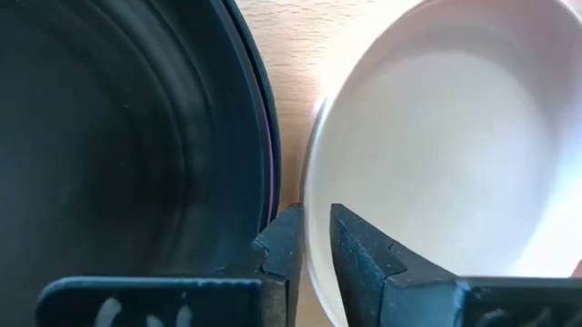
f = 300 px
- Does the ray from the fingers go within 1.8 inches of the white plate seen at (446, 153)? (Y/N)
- N
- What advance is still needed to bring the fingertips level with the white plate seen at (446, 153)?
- The white plate seen at (446, 153): 5.0 centimeters.
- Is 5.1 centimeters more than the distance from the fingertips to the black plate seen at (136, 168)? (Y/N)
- N
